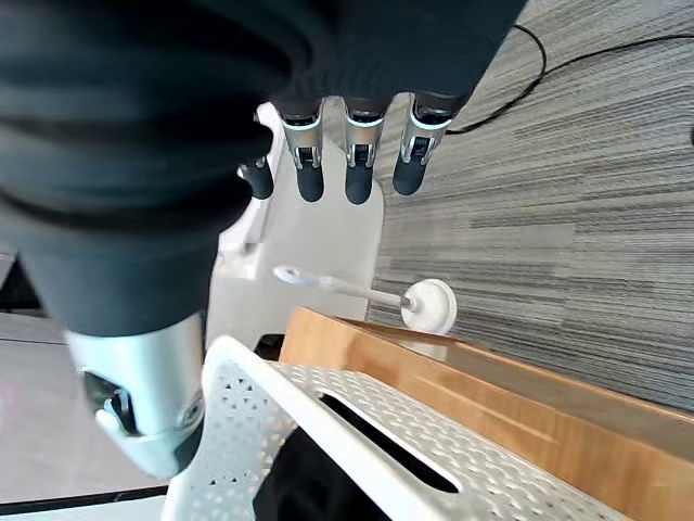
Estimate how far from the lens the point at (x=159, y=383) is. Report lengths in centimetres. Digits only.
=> 6.2
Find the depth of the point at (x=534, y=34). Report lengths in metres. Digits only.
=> 0.770
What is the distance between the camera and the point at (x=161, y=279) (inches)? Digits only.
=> 2.1
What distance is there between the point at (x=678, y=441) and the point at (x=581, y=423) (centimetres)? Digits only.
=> 3.4
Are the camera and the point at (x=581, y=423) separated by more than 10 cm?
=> Yes
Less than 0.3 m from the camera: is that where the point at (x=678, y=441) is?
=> Yes
